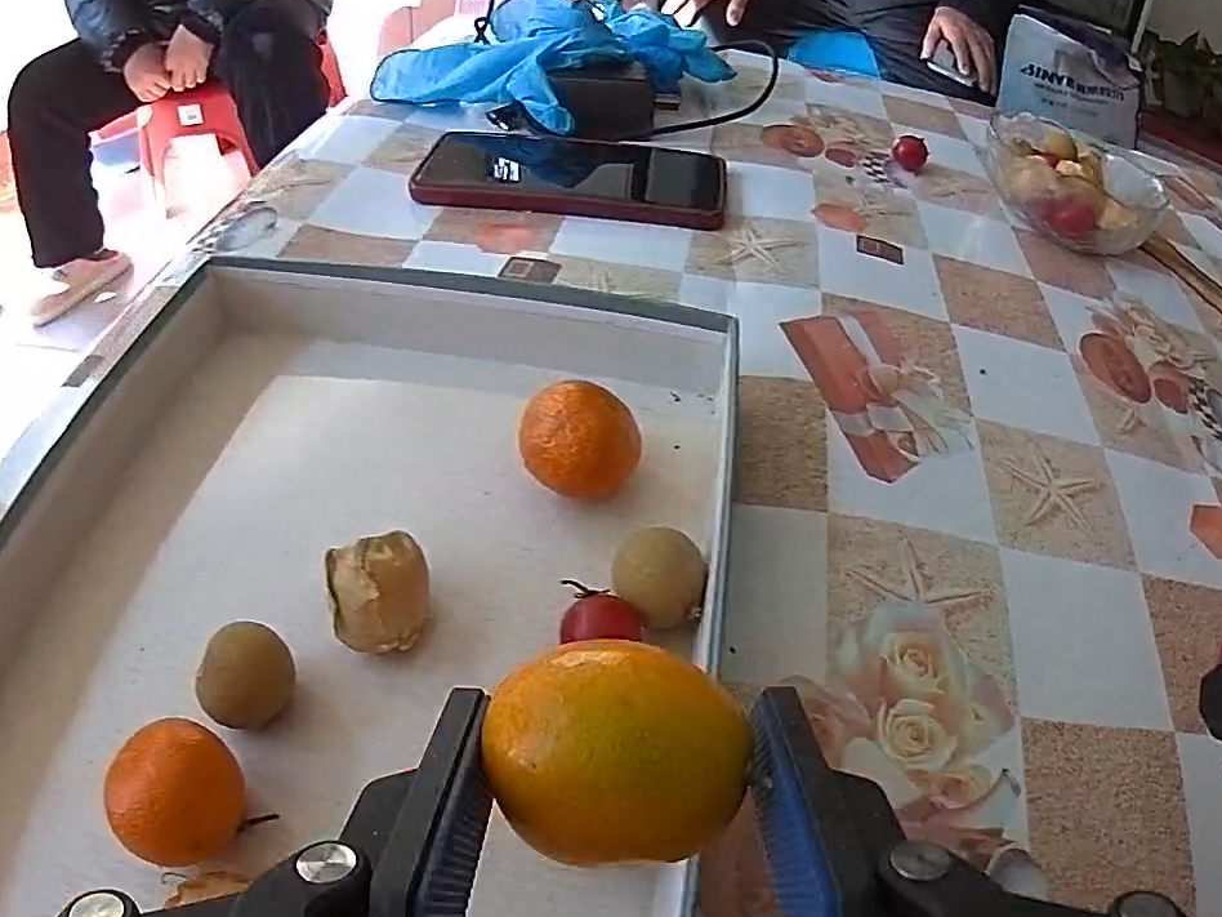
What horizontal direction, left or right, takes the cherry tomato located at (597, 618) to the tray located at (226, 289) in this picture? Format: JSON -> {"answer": "left"}
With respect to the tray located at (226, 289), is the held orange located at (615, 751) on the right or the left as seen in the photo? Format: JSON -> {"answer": "right"}
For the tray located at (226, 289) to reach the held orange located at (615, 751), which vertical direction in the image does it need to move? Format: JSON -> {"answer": "down"}
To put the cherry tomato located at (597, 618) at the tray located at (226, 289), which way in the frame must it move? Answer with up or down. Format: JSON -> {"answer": "up"}
